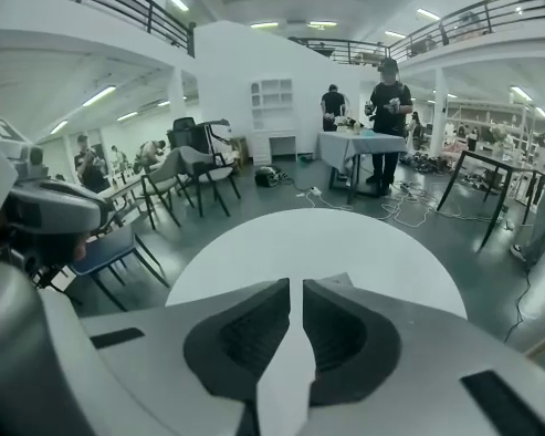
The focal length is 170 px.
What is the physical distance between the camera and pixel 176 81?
265.1 centimetres

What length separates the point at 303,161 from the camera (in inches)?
147.43

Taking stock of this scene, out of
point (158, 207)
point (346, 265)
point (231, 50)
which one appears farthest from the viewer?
point (231, 50)

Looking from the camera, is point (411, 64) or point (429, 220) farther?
point (411, 64)

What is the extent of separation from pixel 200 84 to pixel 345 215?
4.849 m

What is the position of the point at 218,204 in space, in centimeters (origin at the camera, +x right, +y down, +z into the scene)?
(-73.4, -17.7, 222.4)

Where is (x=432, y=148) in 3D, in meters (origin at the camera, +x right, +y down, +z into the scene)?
(4.021, -1.645, 2.858)

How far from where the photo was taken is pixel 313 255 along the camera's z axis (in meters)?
0.360

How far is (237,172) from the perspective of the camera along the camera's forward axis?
3.391 m

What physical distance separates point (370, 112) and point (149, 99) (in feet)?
22.783

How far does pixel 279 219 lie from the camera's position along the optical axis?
1.521 feet

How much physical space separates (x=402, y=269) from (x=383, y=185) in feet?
7.392

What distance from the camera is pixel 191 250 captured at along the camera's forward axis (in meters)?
1.476

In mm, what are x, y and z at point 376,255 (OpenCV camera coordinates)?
(224, 87, 324)

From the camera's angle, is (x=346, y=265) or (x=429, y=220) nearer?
(x=346, y=265)

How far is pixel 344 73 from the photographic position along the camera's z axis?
307.4 centimetres

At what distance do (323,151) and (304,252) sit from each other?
5.934ft

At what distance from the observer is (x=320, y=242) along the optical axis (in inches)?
15.10

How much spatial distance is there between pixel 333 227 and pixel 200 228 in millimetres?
1652

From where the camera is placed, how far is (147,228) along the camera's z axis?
1873 mm

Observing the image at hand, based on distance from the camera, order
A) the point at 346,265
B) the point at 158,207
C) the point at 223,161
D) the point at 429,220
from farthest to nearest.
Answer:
the point at 158,207 > the point at 223,161 > the point at 429,220 > the point at 346,265

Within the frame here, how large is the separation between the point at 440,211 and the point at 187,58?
5617 millimetres

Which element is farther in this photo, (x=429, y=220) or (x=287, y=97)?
(x=287, y=97)
